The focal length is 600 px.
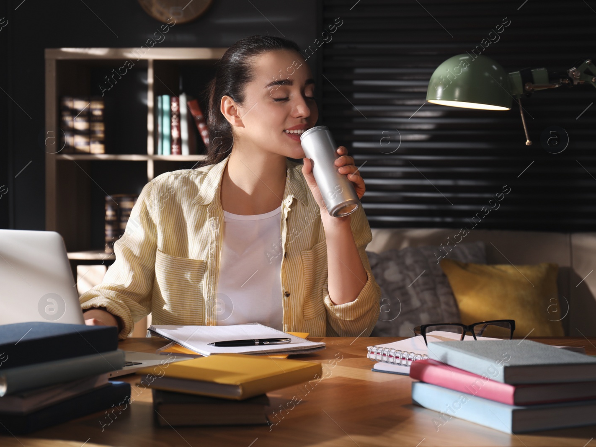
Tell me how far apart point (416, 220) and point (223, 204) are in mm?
1482

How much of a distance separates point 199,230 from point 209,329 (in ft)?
1.48

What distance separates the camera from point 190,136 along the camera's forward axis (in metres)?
2.80

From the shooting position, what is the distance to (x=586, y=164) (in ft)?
9.25

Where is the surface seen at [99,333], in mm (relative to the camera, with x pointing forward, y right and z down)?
(769, -256, 141)

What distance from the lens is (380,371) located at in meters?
1.01

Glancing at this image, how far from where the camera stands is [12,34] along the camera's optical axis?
10.3ft

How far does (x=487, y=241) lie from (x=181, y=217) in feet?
4.95

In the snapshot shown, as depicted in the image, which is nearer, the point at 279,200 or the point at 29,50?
the point at 279,200

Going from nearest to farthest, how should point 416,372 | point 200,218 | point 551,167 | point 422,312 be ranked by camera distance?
point 416,372 → point 200,218 → point 422,312 → point 551,167

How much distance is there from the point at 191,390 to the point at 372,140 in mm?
2395

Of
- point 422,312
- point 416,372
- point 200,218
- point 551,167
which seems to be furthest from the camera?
point 551,167

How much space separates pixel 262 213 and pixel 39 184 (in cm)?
187

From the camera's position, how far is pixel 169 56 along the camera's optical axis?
276cm

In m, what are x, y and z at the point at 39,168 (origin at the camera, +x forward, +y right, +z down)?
(3.12, -1.35, -0.29)

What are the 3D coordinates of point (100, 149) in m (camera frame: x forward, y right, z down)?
(2.85, -0.94, -0.35)

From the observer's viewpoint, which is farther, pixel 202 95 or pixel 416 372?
pixel 202 95

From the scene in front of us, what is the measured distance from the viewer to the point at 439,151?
2937 mm

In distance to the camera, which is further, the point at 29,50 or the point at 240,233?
the point at 29,50

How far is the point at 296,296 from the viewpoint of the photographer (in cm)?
162

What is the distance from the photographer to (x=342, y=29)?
3.02m

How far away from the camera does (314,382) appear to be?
36.9 inches

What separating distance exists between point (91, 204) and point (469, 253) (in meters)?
1.93
